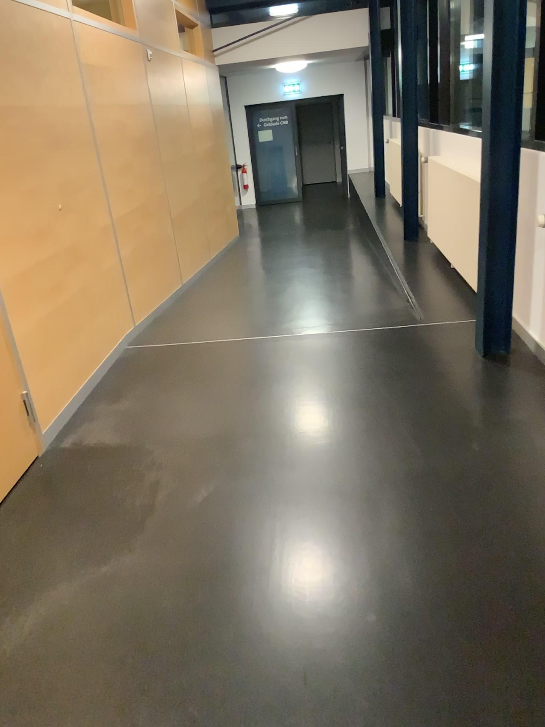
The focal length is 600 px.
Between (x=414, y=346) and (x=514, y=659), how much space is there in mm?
2237

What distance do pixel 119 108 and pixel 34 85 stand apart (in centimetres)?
145

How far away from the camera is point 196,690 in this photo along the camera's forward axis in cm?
161

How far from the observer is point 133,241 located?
453 centimetres

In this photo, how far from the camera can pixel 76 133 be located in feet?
11.8

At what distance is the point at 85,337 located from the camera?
138 inches

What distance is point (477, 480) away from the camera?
234 cm

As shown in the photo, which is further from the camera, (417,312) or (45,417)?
(417,312)

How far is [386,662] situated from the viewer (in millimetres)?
1623

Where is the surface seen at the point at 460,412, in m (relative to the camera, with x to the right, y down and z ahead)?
(0.89, 0.26, 2.83)

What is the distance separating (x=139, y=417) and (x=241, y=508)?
1.03 meters

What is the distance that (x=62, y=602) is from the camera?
6.42 ft

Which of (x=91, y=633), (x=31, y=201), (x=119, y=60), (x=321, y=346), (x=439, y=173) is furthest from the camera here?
(x=439, y=173)

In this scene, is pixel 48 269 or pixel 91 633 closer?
pixel 91 633

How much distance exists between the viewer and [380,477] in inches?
95.8

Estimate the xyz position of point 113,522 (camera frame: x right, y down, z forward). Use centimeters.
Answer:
(-61, 65, 233)

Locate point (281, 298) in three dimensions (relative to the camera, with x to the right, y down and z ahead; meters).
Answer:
(0.08, -0.47, 4.94)

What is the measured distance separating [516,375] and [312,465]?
4.22 feet

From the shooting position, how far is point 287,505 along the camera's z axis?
233cm

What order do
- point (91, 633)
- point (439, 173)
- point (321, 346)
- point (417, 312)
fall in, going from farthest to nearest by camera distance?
point (439, 173), point (417, 312), point (321, 346), point (91, 633)

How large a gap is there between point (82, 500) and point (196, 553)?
0.65 metres

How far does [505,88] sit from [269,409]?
194cm

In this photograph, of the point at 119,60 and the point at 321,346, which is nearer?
the point at 321,346
